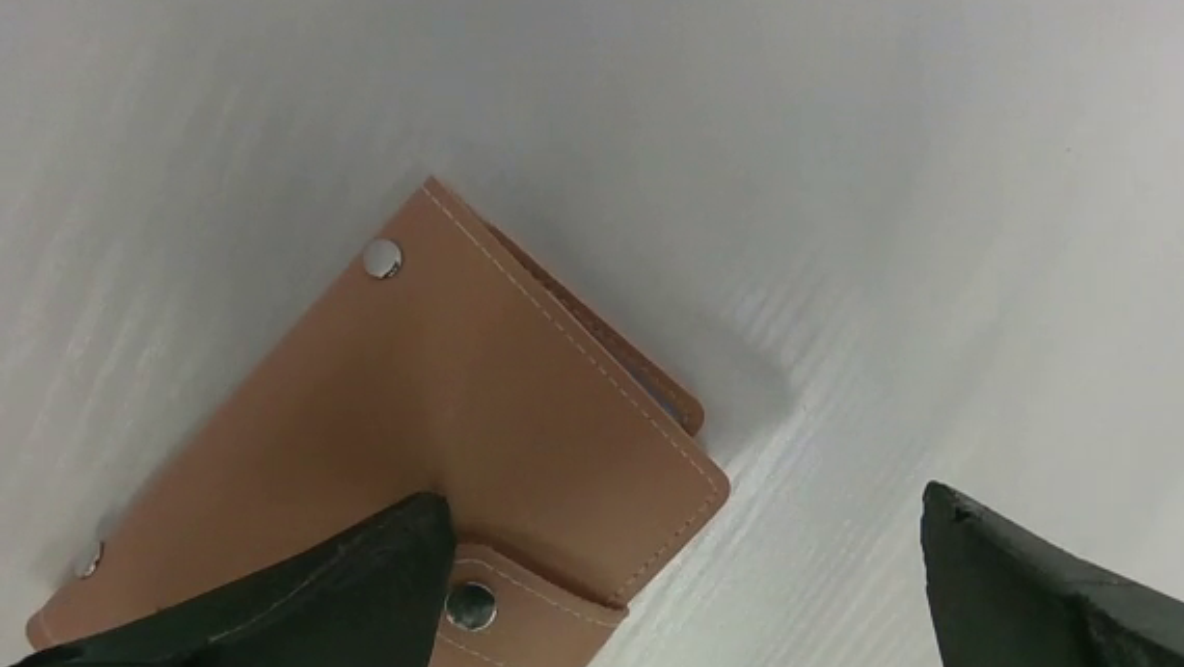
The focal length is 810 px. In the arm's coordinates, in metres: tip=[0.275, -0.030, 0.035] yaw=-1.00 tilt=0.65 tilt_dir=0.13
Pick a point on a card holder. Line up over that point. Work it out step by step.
Card holder: at (460, 377)
Spot straight below the gripper: (672, 498)
Offset right in the picture ~ -0.037 m
Offset up in the picture ~ 0.026 m
Picture right, in the arm's axes = (cos(yaw), sin(yaw)) = (cos(-1.00), sin(-1.00)) = (0.540, -0.841)
Picture up, in the arm's axes = (-sin(yaw), cos(yaw)) = (0.841, 0.540)
Move = offset right * picture right + offset up * picture up = -0.037 * (0.540, -0.841) + 0.026 * (0.841, 0.540) = (0.002, 0.045) m
Target = tip + move = (0.275, -0.030) + (0.002, 0.045) = (0.277, 0.015) m
Length of the move = sqrt(0.002**2 + 0.045**2) = 0.045 m
Lined up before the move (within 0.02 m)? 0.045 >= 0.02, so no
